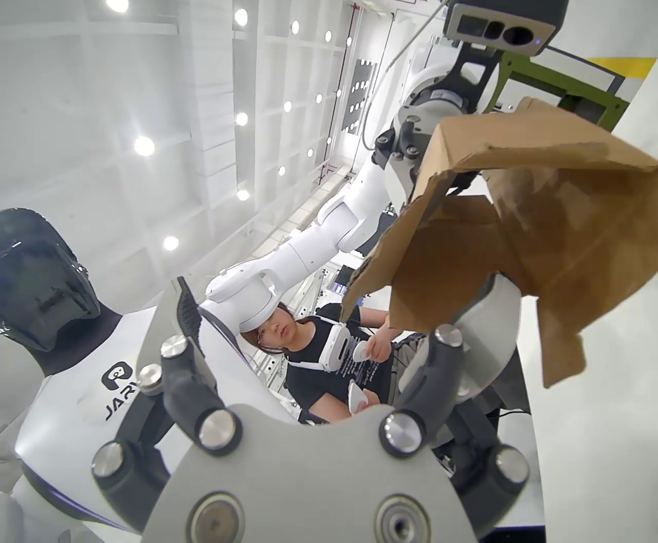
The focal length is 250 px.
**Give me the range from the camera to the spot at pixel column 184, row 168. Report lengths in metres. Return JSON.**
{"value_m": 4.171}

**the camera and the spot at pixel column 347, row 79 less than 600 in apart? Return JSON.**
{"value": true}

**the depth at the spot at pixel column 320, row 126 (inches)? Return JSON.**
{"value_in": 248.2}

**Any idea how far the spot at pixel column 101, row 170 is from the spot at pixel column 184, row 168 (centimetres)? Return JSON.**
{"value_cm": 122.8}

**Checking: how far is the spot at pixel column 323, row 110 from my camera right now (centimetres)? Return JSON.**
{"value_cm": 612.4}

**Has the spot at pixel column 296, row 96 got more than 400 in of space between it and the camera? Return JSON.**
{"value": false}

